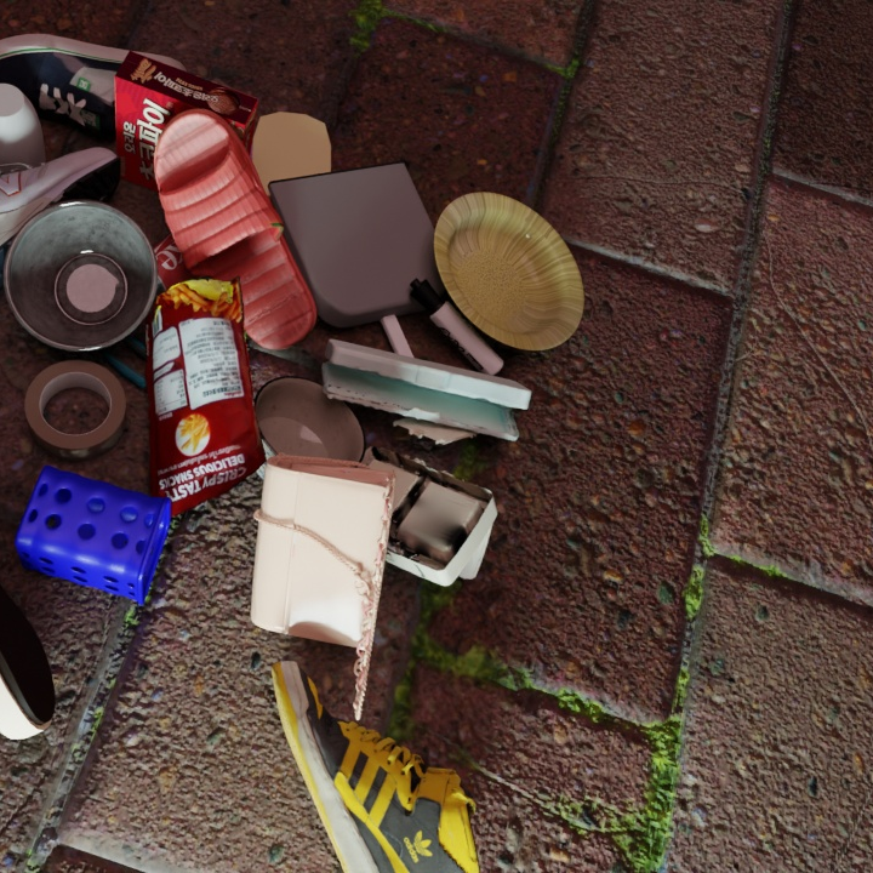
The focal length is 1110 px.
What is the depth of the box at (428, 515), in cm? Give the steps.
Endpoints: (360, 459), (497, 516)
Physical span ≈ 13.9 cm
Span in the image = √((497 - 360)² + (516 - 459)²) = 148 px
Distance = focal length · physical span / span in the image = 1110 · 13.9 / 148 = 104.2 cm
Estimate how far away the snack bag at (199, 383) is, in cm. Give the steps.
Endpoints: (189, 279), (193, 508)
Physical span ≈ 21.1 cm
Span in the image = √((193 - 189)² + (508 - 279)²) = 229 px
Distance = focal length · physical span / span in the image = 1110 · 21.1 / 229 = 102.3 cm
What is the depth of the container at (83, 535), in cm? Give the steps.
Endpoints: (25, 511), (161, 555)
Physical span ≈ 12.6 cm
Span in the image = √((161 - 25)² + (555 - 511)²) = 143 px
Distance = focal length · physical span / span in the image = 1110 · 12.6 / 143 = 97.8 cm
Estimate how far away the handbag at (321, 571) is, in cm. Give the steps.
Endpoints: (387, 473), (353, 718)
Physical span ≈ 20.3 cm
Span in the image = √((387 - 353)² + (718 - 473)²) = 247 px
Distance = focal length · physical span / span in the image = 1110 · 20.3 / 247 = 91.2 cm
